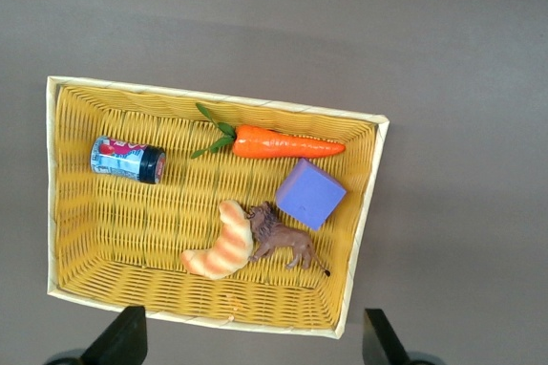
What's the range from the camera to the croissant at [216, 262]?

48.7 centimeters

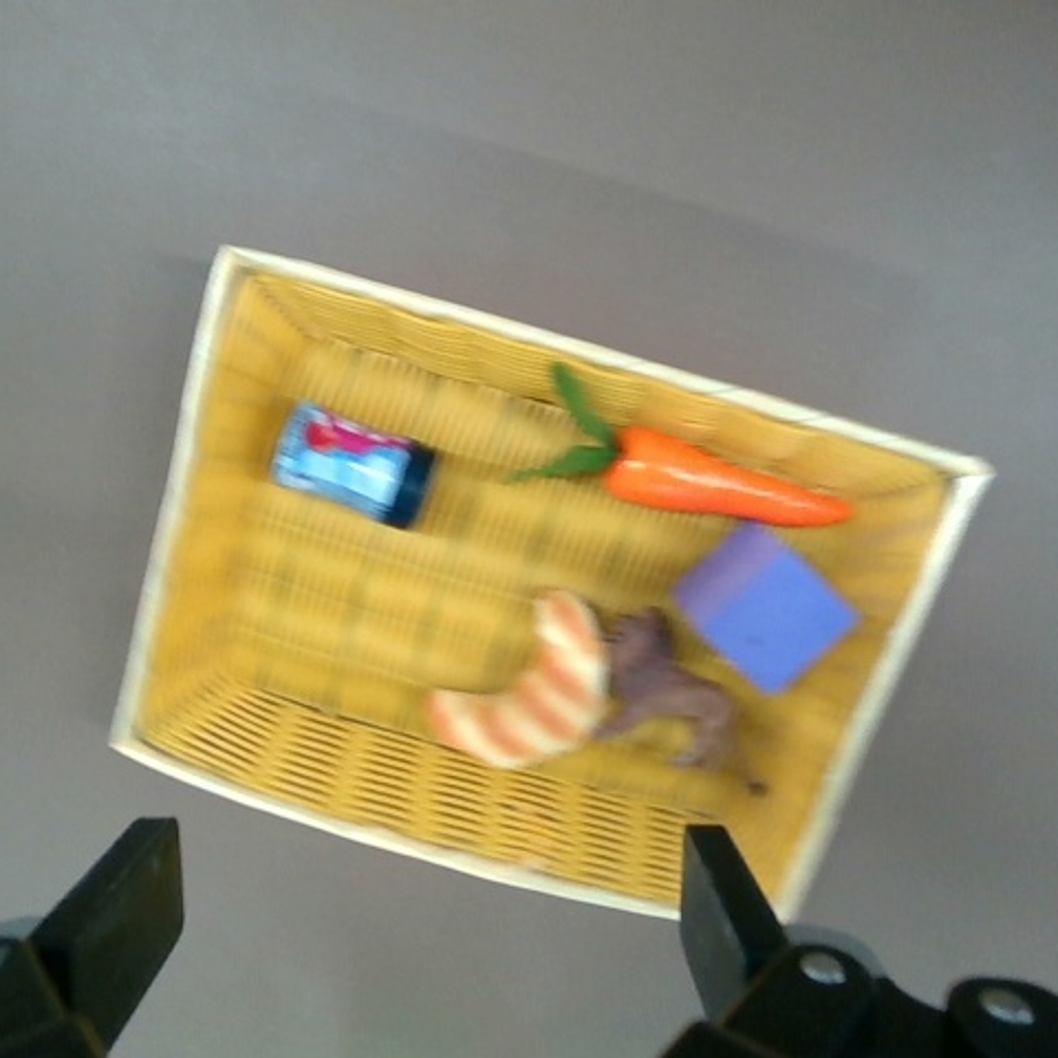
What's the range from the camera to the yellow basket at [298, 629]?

50.8 centimeters

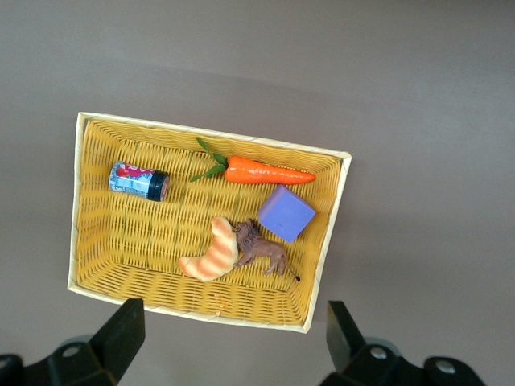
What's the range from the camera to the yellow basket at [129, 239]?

52.8 centimeters

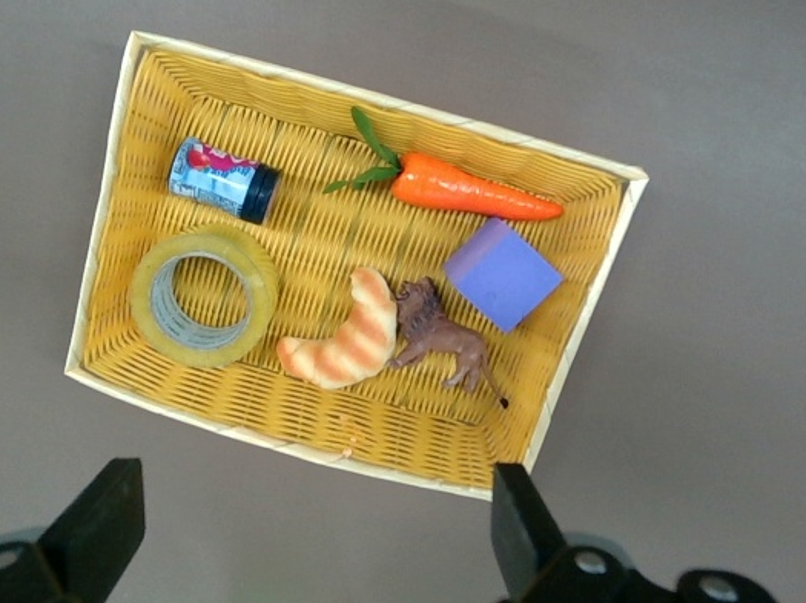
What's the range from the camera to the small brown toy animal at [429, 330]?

49.3 centimeters

